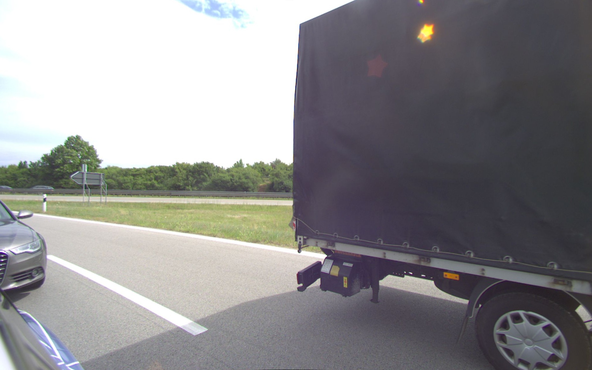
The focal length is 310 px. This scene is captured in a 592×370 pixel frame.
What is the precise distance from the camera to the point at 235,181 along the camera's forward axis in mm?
59379

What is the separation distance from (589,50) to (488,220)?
114cm

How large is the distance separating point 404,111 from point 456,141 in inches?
19.2

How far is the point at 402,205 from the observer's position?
2.54m

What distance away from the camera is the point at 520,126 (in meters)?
2.08

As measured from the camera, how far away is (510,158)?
2.16 metres

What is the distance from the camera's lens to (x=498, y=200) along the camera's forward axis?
7.03 feet

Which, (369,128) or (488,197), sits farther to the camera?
(369,128)

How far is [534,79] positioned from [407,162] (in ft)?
3.19

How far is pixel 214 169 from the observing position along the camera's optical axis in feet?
219

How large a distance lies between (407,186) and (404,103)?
0.69m

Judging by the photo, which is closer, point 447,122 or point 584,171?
point 584,171

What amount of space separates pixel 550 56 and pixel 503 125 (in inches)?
18.7

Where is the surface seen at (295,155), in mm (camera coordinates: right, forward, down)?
(46, 3387, -307)

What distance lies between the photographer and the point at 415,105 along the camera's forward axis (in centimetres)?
251

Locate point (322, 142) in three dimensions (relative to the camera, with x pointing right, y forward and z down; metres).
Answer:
(0.33, 3.19, -0.42)

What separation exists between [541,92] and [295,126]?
2.05 meters

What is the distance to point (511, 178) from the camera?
2.12 m

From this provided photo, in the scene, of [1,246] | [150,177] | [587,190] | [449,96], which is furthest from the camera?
[150,177]

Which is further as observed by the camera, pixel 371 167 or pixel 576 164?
pixel 371 167

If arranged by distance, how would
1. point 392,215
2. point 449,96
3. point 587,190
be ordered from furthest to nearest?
1. point 392,215
2. point 449,96
3. point 587,190

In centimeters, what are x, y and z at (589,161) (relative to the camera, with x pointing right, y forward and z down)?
(183, 189, -13)

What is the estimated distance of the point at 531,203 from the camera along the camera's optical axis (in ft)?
6.69
